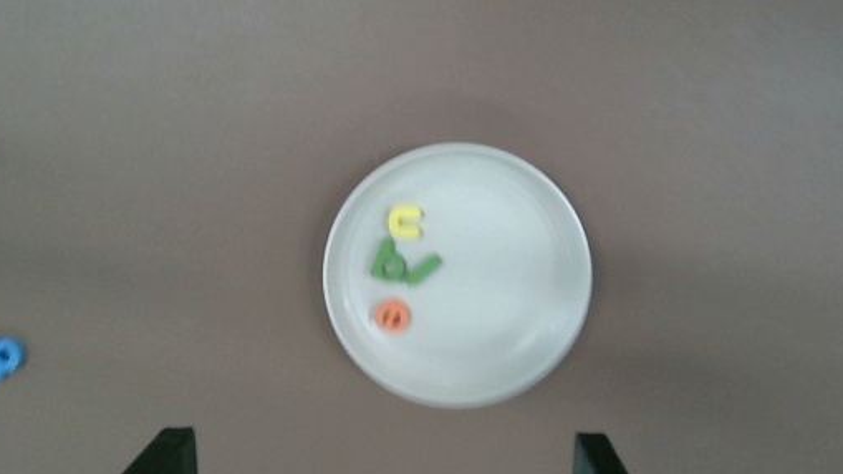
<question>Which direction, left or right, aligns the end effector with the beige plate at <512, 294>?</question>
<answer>right</answer>
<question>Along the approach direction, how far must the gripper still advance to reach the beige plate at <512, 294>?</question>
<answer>33.5 cm</answer>
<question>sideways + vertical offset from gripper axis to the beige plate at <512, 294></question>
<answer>right by 7.6 cm, then down by 4.3 cm</answer>
